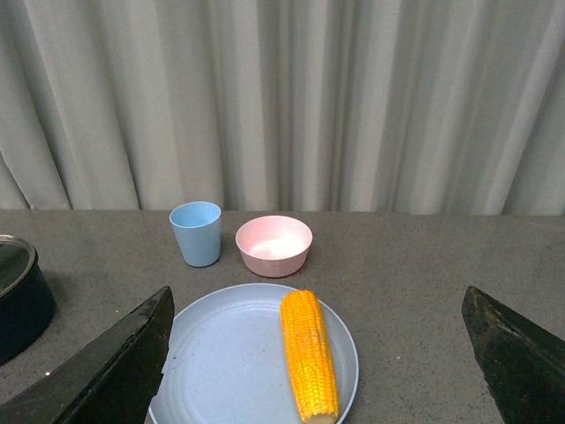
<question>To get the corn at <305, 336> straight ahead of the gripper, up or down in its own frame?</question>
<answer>Move the gripper down.</answer>
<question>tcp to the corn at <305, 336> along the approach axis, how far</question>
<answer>About 7.1 inches, forward only.</answer>
